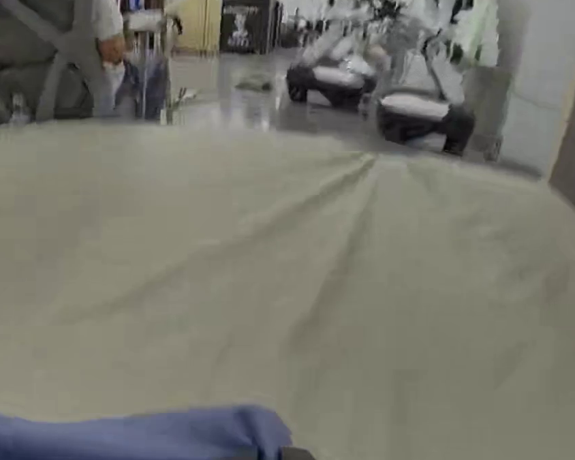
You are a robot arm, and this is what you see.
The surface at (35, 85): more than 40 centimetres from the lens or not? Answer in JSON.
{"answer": true}
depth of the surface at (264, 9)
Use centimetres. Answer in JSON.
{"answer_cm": 595.4}
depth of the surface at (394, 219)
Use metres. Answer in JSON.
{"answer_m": 0.514}
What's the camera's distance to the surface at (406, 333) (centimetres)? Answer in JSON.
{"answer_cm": 32.2}
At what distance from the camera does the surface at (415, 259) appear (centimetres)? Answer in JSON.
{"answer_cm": 43.1}
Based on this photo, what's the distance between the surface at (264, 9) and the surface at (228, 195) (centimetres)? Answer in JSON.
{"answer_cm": 657.4}
